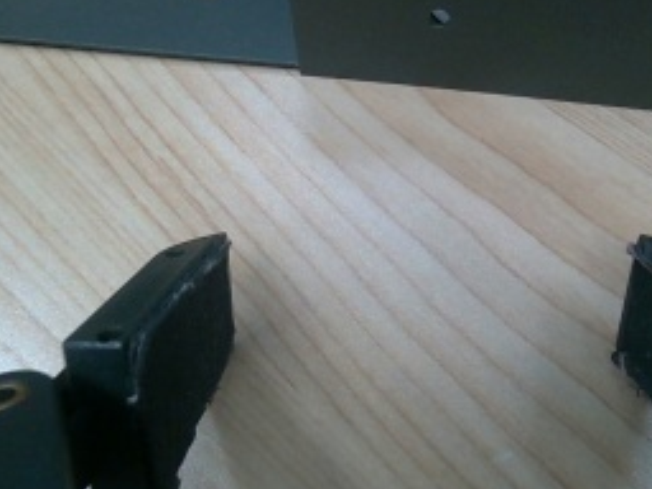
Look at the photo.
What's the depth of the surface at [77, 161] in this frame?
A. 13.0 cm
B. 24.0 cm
A
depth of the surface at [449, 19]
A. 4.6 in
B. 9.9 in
A
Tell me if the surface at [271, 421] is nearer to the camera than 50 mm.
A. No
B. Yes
A
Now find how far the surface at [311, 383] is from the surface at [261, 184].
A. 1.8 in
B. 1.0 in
A
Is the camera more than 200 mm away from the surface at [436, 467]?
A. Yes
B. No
B
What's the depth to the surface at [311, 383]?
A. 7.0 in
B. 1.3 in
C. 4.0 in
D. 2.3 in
C
